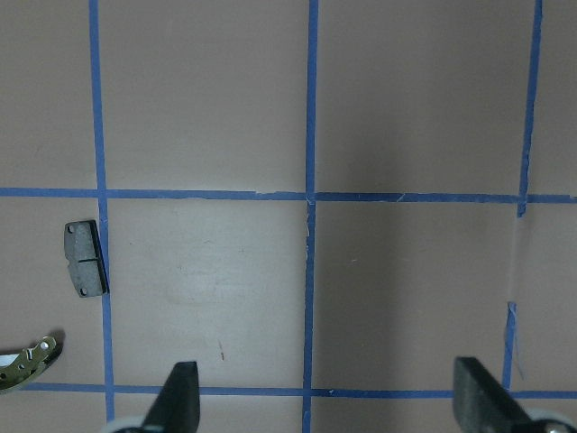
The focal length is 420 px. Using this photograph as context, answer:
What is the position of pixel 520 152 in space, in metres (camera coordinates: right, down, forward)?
(0.260, -0.075, 0.473)

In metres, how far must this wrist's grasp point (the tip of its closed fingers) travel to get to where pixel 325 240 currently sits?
0.330

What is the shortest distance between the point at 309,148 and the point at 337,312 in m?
0.196

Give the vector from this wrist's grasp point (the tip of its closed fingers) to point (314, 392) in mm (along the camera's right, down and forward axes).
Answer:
(16, 156, 351)

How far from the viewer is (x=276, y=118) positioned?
1.546 feet

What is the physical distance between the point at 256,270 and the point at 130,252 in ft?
0.491

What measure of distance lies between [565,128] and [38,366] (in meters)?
0.666

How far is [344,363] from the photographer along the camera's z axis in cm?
50.6

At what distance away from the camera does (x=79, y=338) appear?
505 millimetres

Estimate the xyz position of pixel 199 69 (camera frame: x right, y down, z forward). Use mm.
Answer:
(-101, -165, 465)

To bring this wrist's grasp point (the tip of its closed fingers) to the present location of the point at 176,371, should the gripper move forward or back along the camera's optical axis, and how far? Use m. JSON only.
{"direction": "back", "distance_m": 0.023}

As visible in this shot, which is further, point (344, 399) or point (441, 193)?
point (344, 399)

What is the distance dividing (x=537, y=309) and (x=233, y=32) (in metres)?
0.476

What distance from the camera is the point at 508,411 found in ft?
0.363

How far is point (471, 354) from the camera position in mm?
504

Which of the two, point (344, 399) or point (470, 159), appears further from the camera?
point (344, 399)

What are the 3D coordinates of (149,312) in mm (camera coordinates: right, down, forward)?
(-169, 113, 500)

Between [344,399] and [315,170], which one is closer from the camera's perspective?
[315,170]

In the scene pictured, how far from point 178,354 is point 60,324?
0.480 ft

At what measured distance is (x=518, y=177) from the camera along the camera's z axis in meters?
0.477

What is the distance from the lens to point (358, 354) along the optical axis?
1.657ft

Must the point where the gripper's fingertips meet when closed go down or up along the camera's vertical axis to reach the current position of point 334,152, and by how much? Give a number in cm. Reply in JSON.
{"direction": "up", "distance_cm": 13.3}

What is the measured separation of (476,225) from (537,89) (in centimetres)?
16.5

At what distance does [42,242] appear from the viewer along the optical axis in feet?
1.608

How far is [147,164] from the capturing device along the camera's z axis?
0.479 m
